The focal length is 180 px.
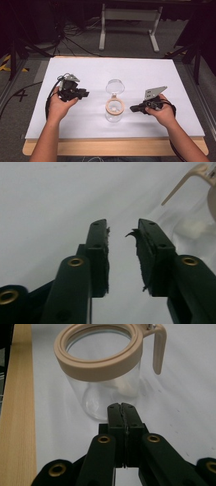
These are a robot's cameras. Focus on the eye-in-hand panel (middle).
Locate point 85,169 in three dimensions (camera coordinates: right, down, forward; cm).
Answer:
(-3.3, -10.8, 25.9)

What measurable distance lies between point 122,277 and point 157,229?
0.368ft

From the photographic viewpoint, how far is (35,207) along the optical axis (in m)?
0.219

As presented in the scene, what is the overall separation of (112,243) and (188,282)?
0.154 m

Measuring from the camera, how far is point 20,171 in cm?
23.8

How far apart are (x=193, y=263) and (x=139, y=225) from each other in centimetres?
4.9

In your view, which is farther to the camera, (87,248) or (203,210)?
(203,210)

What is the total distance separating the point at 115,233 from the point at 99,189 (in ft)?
0.235

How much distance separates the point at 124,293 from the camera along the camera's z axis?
19.3cm

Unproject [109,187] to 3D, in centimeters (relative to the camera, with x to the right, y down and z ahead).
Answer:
(0.2, -8.0, 25.3)

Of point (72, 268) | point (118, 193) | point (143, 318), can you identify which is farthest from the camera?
point (118, 193)

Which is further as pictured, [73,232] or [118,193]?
[118,193]

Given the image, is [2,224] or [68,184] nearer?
[2,224]

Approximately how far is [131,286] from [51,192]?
0.155 metres

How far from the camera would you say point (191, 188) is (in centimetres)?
28.2

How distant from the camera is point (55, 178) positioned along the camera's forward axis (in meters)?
0.243

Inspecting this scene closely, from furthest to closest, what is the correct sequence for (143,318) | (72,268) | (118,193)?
(118,193), (143,318), (72,268)

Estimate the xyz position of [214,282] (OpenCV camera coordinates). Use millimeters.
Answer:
(38, 14, 63)

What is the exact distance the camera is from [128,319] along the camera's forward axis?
0.182m

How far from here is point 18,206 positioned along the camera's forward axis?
21.5cm

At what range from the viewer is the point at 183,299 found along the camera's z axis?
7.1cm

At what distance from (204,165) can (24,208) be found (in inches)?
7.97

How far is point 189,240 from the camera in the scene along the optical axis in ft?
0.779
